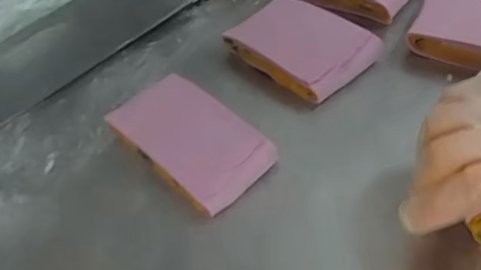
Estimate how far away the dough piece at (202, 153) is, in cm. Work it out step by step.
Edges: (142, 90), (245, 191)
Physical size ≈ 9.2 cm
Size in pixels = √((245 - 142)² + (191 - 90)²) = 144 px
Focal length ≈ 530 px
Depth = focal length × physical size / size in pixels = 530 × 9.2 / 144 = 33.9 cm
